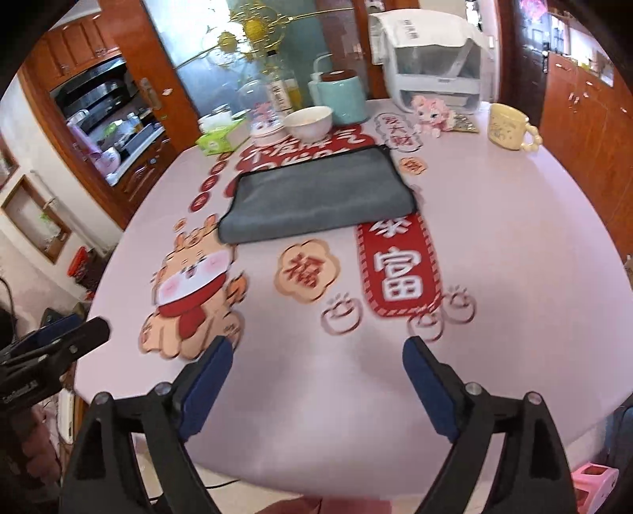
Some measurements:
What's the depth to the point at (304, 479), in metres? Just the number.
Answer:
0.173
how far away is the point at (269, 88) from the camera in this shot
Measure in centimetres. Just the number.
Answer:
49.8
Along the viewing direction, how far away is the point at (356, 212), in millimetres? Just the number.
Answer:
316
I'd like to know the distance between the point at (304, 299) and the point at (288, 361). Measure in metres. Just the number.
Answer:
0.074
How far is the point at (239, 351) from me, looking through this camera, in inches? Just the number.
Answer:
10.4
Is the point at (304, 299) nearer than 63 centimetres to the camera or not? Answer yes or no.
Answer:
Yes.
